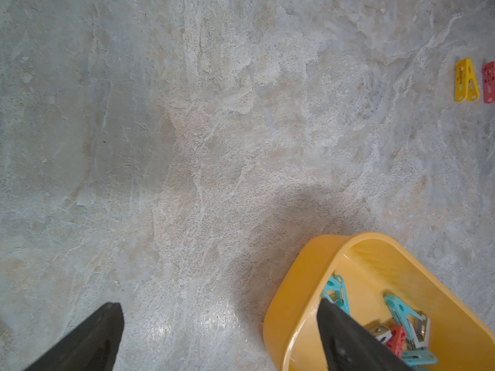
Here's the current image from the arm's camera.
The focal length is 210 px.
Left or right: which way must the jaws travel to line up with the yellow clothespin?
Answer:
right
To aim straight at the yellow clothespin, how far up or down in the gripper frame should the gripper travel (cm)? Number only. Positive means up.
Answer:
+6.6
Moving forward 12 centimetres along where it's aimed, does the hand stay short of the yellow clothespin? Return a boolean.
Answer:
True
